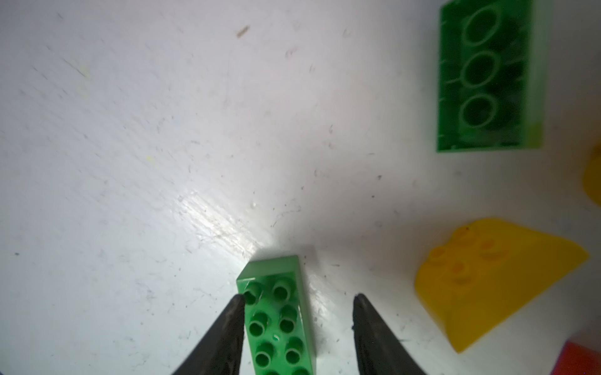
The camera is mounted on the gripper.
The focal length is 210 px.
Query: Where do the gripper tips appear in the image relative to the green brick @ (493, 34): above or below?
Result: Below.
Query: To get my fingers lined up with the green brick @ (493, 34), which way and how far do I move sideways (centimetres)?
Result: 7.6 centimetres to the right.
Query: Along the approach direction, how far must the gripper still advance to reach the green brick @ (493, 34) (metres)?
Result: 0.038 metres.
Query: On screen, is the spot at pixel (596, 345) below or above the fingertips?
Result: Below.
